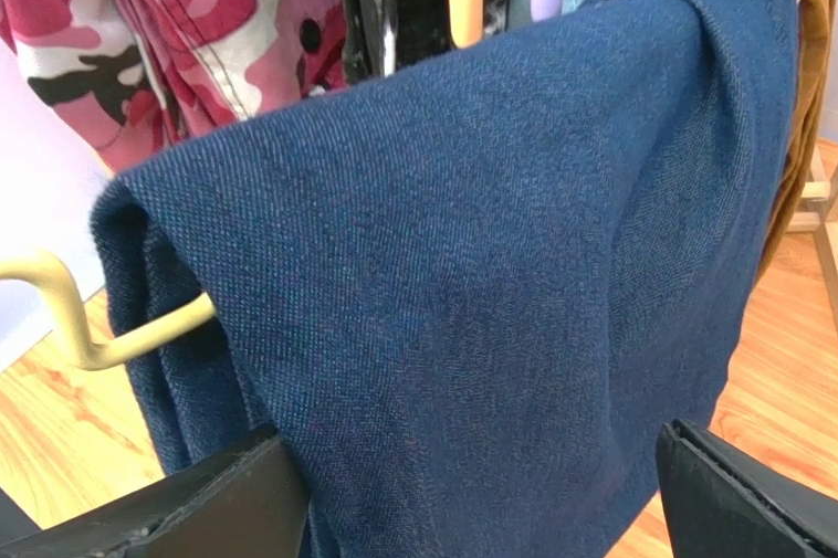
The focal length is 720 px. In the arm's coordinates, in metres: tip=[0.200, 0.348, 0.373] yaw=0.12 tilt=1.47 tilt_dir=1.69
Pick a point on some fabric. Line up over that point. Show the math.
Fabric: pixel (481, 304)
Where the gripper would land: (488, 478)
Offset right in the picture ~ 0.002 m
Offset up in the picture ~ 0.022 m
Picture right, in the arm's axes = (cos(yaw), sin(yaw)) = (cos(0.12), sin(0.12)) = (0.993, 0.120)
Picture up, in the arm's axes = (-sin(yaw), cos(yaw)) = (-0.120, 0.993)
Move = offset right * picture right + offset up * picture up = 0.002 * (0.993, 0.120) + 0.022 * (-0.120, 0.993) = (-0.001, 0.022) m
Target = tip + move = (0.200, 0.348) + (-0.001, 0.022) = (0.199, 0.370) m
Length of the move = sqrt((-0.001)**2 + 0.022**2) = 0.022 m
Lined up already (within 0.02 m)? 0.022 >= 0.02, so no
